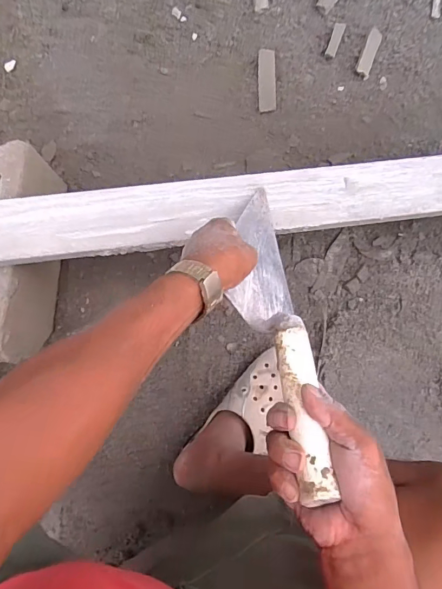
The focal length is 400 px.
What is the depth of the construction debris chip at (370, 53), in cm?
73.8
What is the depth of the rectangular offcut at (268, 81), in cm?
72.1
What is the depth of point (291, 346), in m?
0.381
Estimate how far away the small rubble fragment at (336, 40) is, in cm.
73.0
